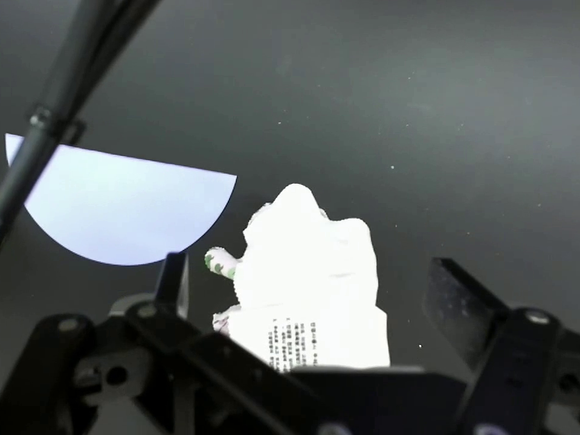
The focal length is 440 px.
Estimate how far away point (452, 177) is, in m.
0.440
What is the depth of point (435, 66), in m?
0.427
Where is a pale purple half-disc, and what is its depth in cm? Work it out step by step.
Location: (122, 207)
Endpoints: (117, 264), (136, 159)
Span in pixels = sqrt((136 - 117)^2 + (264 - 159)^2) = 107 px
Physical span: about 12.0 cm
Depth = focal length * physical span / span in pixels = 440 * 12.0 / 107 = 49.3 cm
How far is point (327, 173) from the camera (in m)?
0.454
